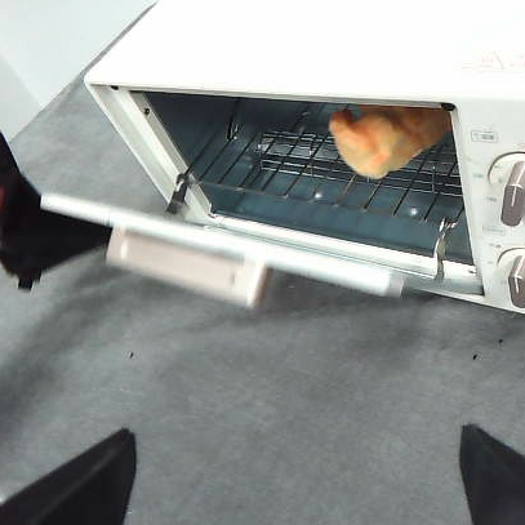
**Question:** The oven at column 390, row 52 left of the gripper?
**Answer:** no

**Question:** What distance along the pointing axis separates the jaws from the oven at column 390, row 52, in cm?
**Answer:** 24.8 cm

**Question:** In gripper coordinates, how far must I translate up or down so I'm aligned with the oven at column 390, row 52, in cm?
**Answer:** up by 8.7 cm

